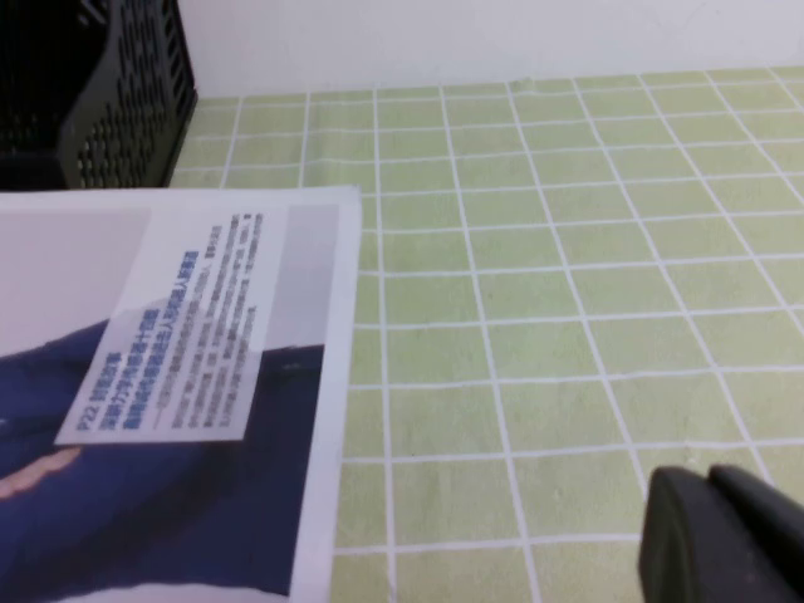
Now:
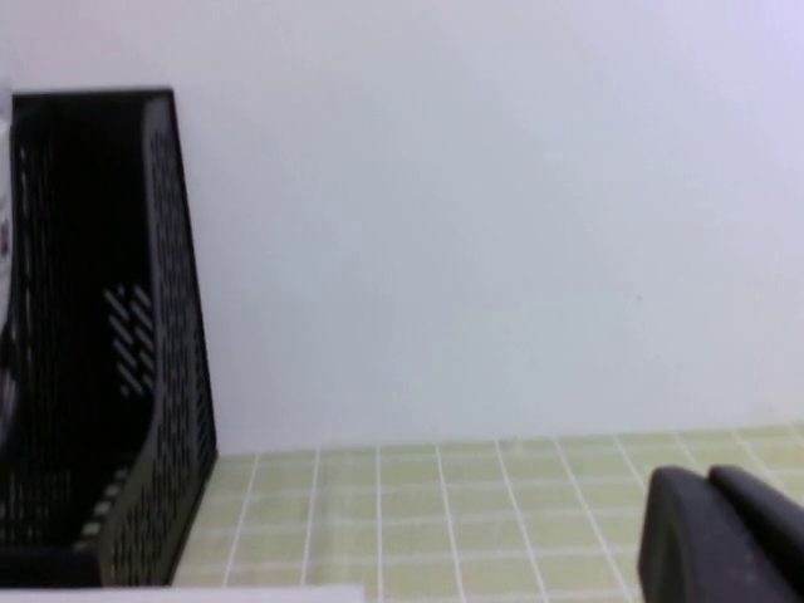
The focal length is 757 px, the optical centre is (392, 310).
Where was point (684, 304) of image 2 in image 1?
out of view
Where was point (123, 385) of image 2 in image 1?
[82, 14]
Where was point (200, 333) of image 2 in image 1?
out of view
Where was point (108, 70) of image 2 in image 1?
out of view
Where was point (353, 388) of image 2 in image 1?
[345, 18]
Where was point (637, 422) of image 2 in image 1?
[665, 58]
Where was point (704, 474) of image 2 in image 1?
[732, 111]
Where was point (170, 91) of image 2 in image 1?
out of view
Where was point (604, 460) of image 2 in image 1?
[625, 98]
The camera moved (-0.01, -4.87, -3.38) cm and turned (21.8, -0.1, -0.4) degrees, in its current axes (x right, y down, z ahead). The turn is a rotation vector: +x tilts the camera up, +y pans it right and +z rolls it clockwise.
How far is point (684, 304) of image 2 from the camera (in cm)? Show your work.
Same point in image 1: out of view, so can't triangulate
Depth by eye ≈ 53.9 cm
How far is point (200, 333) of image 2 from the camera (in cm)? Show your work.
Same point in image 1: out of view, so can't triangulate
Depth by eye ≈ 51.6 cm
